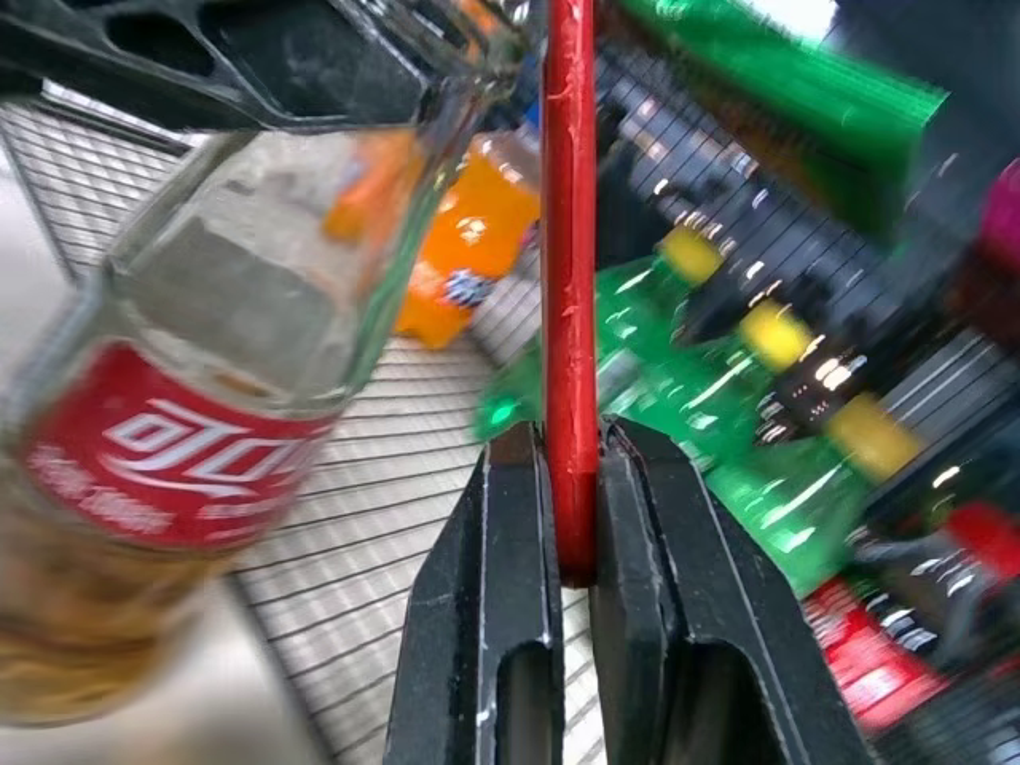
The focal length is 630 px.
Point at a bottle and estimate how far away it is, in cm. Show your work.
Location: (171, 415)
Edge pixels: (70, 307), (313, 461)
Apparent size = √((313 − 70)² + (461 − 307)²) = 288 px
Physical size ≈ 4.8 cm
Depth = focal length × physical size / apparent size = 630 × 4.8 / 288 = 10.5 cm
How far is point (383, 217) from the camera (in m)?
0.10
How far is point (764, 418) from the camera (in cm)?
28.6
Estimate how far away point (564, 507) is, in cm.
8.1
